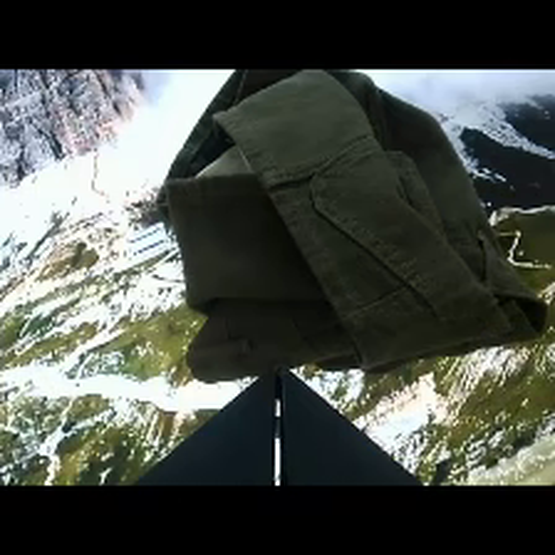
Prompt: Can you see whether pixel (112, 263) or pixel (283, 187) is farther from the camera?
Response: Pixel (112, 263).

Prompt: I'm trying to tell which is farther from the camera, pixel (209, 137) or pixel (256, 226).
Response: Pixel (209, 137).

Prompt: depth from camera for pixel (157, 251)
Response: Roughly 20.6 inches.

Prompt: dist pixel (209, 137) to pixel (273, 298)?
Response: Roughly 7.1 inches.

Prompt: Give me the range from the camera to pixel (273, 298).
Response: Roughly 16.6 inches.

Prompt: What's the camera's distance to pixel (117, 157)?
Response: Roughly 21.0 inches.

